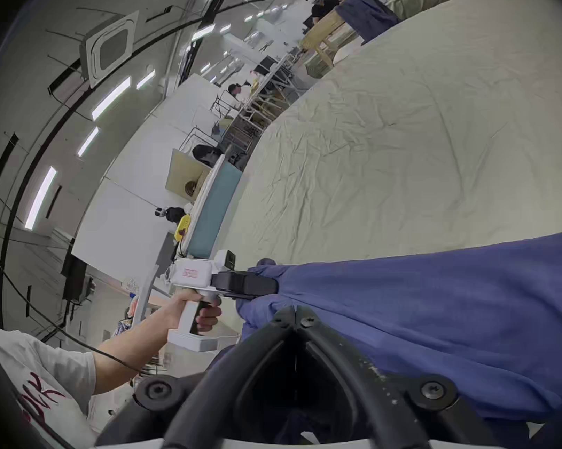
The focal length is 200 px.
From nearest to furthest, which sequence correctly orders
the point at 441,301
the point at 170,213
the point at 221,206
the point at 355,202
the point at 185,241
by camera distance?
the point at 441,301 → the point at 355,202 → the point at 185,241 → the point at 221,206 → the point at 170,213

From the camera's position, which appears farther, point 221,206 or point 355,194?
point 221,206

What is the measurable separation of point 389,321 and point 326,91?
81.5 cm

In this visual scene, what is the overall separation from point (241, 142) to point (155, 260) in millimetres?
3620

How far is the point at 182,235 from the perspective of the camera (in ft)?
3.317

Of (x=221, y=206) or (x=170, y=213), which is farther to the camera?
(x=170, y=213)

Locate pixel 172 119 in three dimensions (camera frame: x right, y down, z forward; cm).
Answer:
(-323.0, -303.8, 473.7)

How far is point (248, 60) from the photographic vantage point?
5.644m

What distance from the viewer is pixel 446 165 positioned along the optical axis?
0.185m

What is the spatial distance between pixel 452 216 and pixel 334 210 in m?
0.203

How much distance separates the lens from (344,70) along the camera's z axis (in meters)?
0.623

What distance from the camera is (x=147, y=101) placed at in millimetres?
5429

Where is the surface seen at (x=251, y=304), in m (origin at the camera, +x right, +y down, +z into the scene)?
(-0.054, 0.140, 0.326)

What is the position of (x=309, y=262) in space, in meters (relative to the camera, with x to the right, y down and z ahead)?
(0.049, 0.066, 0.340)

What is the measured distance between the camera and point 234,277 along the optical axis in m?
0.336

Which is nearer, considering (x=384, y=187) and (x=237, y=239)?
(x=384, y=187)

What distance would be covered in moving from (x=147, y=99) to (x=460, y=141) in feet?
28.684

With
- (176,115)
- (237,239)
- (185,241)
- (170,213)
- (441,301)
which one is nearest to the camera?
(441,301)

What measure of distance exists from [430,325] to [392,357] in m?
0.047

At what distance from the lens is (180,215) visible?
4.116 m

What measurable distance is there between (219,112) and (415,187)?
227.10 inches

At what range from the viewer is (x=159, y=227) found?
4.292 m

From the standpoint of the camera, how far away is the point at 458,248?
0.145m
